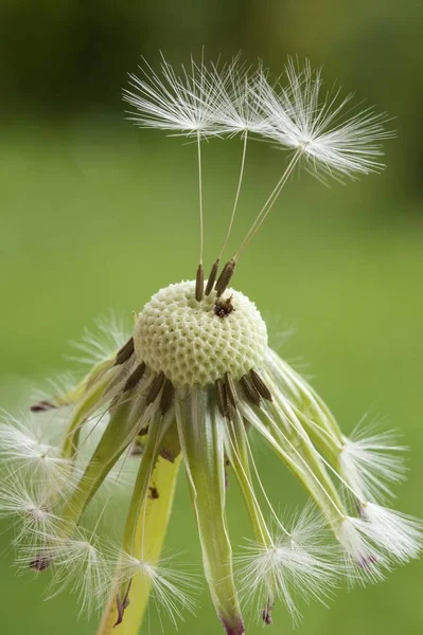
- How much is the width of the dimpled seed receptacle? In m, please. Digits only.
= 0.011
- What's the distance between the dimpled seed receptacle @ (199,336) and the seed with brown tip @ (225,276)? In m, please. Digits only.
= 0.006
